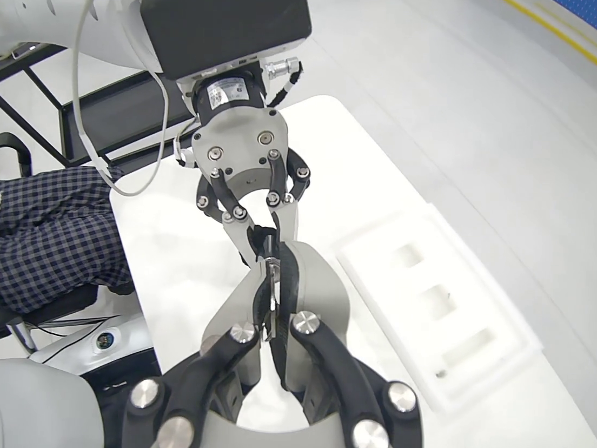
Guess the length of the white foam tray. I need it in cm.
34
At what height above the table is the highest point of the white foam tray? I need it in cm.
3
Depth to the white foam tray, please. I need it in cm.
42
